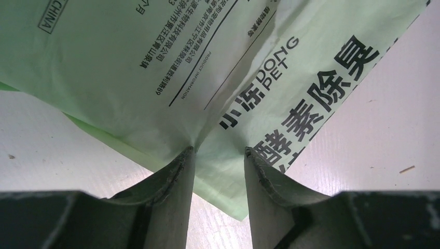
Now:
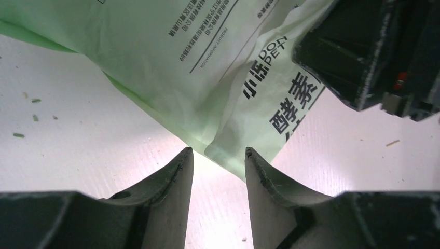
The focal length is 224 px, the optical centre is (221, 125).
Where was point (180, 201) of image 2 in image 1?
on the gripper
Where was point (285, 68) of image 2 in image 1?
[285, 94]
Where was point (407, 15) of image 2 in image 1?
moved
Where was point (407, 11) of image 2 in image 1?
moved
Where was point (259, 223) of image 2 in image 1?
on the gripper
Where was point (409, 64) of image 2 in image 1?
moved
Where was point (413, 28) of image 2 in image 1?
moved
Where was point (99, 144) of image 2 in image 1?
[67, 184]
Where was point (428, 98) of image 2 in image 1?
moved
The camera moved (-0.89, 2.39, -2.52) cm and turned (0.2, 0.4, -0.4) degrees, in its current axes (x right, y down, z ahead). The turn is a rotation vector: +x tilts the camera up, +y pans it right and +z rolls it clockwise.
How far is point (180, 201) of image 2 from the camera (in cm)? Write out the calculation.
In image 1: it moves with the camera, so can't triangulate
Depth ≈ 9.8 cm
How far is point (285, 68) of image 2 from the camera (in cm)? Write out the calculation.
In image 1: (285, 94)
Lens distortion: small
Corrected for the turn = (285, 94) rotated by (-0.2, -0.4, 0.4) degrees = (283, 95)
Parallax in y = 95 - 68 = 27 px
Pixels from centre = 95 - 125 = -30 px
Depth = (focal length · move down - pixels from centre · move ahead) / parallax = (224 · 2.39 - (-30) · (-2.52)) / 27 = (535.36 - 75.6) / 27 = 459.76 / 27 = 17.0 cm
